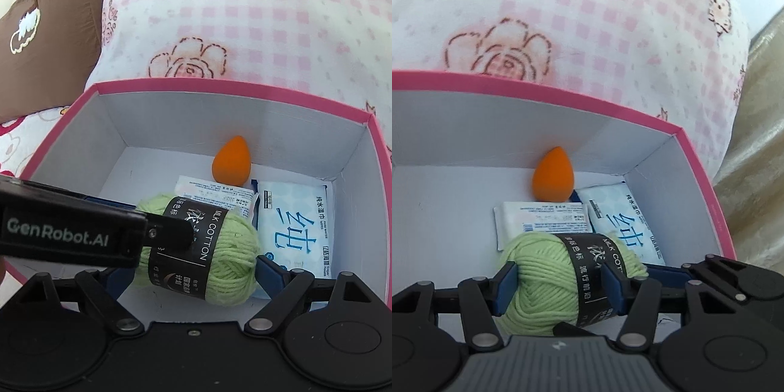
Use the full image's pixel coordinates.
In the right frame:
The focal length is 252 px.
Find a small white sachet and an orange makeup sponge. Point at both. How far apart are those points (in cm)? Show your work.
Small white sachet: pixel (536, 221), depth ≈ 21.5 cm
Orange makeup sponge: pixel (551, 177), depth ≈ 22.9 cm
Gap across the image ≈ 4.1 cm
Depth gap = 22.9 − 21.5 = 1.4 cm
Distance = √(gap across the image² + depth gap²) = √(4.1² + 1.4²) = 4.3 cm
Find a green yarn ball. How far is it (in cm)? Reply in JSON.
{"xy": [545, 287], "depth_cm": 14.1}
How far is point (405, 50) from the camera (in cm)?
14.3
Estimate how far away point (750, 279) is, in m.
0.132
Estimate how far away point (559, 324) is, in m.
0.143
